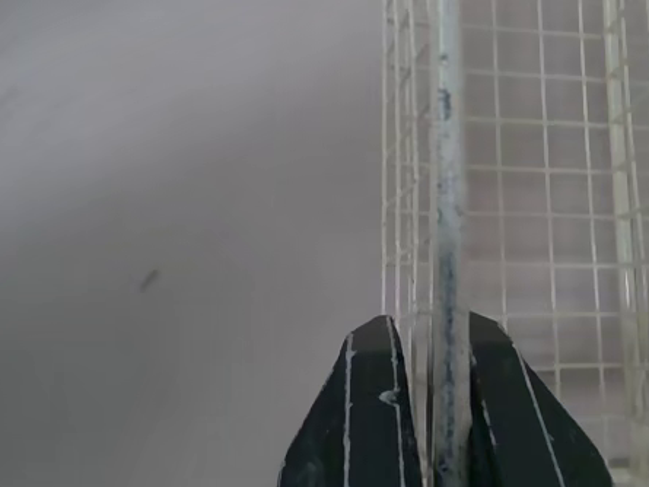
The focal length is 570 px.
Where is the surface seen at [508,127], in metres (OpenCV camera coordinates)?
(0.055, -0.035, 0.169)

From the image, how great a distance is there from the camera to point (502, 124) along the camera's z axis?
16.9 centimetres

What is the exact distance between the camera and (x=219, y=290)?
0.156m

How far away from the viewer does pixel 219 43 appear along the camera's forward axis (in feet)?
0.555

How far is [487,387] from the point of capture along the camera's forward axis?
0.219ft

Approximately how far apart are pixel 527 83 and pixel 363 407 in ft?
0.455

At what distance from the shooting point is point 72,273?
0.515 feet

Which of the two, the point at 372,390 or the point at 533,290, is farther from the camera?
the point at 533,290

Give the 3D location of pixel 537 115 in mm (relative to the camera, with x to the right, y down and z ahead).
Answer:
(64, -39, 170)

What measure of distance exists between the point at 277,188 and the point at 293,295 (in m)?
0.030

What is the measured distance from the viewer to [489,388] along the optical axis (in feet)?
0.218

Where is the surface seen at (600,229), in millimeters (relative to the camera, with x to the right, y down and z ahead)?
(82, -4, 165)

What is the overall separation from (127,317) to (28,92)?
0.224ft

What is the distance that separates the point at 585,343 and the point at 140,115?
14.2 centimetres

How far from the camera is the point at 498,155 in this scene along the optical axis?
0.167 meters

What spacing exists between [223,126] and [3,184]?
0.198ft

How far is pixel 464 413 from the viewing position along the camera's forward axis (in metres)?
0.066

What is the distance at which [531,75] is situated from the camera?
0.564 feet

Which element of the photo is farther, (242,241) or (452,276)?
(242,241)

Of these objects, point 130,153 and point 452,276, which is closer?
point 452,276
